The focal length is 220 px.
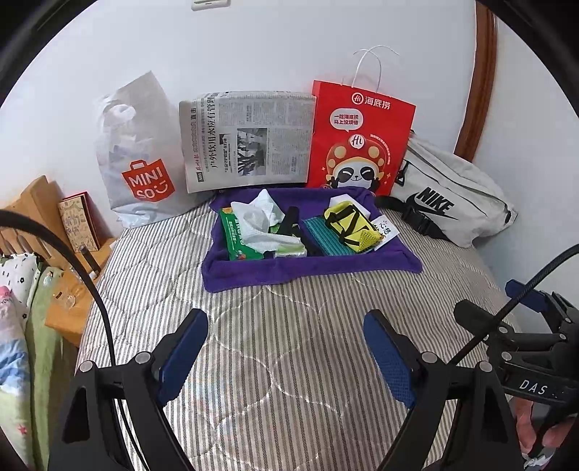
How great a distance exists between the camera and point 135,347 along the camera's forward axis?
9.86 inches

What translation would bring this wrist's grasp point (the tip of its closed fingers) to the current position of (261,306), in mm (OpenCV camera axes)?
(-36, 48, 192)

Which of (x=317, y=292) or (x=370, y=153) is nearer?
(x=317, y=292)

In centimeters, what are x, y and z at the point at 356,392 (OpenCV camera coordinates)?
(9.1, 18.3, 23.6)

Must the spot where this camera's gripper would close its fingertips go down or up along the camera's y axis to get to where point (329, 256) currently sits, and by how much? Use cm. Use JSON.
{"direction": "up", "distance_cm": 2.7}

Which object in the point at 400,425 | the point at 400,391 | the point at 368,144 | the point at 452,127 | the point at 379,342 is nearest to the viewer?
the point at 400,391

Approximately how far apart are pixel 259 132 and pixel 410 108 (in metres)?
0.345

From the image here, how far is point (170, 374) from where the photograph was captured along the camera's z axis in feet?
0.222

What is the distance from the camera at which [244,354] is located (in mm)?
269

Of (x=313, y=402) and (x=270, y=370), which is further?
(x=270, y=370)

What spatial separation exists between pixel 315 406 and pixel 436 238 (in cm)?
47.9

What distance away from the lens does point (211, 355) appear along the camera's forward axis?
0.862 feet

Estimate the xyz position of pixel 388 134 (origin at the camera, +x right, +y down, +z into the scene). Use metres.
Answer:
(0.233, -0.264, 0.416)

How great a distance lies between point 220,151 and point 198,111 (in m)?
0.099

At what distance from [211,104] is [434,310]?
569 millimetres

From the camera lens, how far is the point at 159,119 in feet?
0.892

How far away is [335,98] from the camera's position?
1.175ft

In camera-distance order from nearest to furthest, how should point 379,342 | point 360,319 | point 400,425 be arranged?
point 379,342, point 400,425, point 360,319

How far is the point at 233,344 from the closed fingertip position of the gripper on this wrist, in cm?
18.7

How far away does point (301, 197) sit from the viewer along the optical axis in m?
0.491

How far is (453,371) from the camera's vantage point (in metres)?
0.060

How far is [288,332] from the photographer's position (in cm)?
29.6

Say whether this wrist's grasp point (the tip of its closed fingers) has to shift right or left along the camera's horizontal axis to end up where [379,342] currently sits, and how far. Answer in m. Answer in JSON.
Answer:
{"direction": "right", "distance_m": 0.046}

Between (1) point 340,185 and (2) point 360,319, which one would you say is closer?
(2) point 360,319

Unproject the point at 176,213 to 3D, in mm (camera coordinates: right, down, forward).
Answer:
(-244, -83, 446)

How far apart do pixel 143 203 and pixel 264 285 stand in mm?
300
